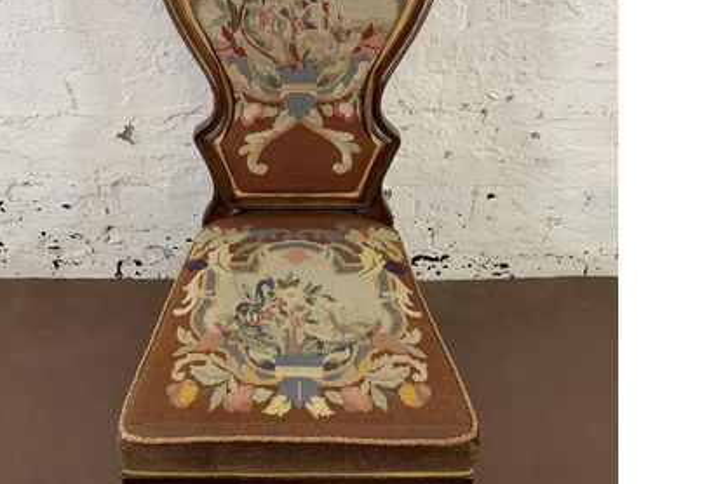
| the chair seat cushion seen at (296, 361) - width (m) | 0.4 |
